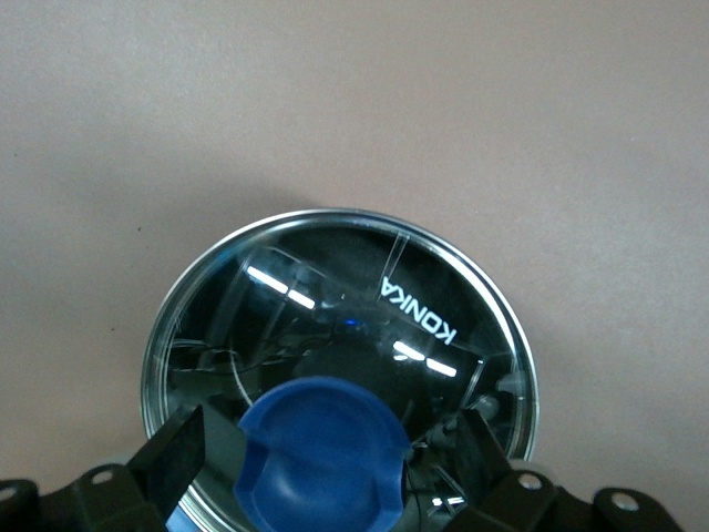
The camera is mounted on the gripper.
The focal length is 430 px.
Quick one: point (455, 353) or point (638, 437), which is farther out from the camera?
point (638, 437)
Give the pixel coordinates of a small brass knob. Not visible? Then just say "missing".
missing
